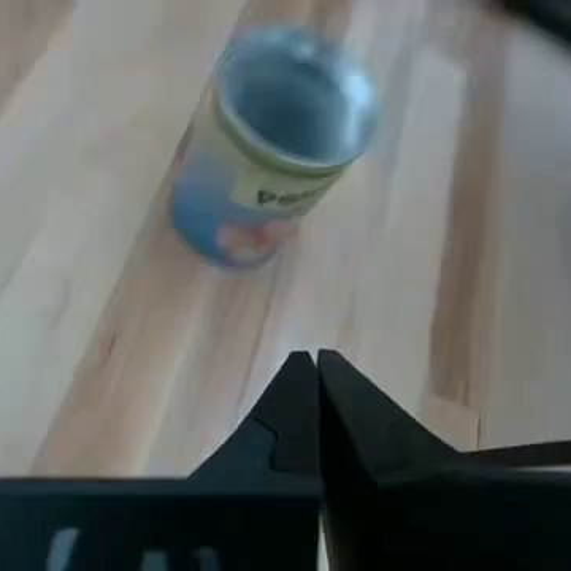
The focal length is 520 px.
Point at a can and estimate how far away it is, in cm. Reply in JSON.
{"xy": [284, 129], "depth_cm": 20.2}
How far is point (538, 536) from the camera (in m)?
0.03
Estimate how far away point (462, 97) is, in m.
0.39
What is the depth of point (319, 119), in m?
0.20
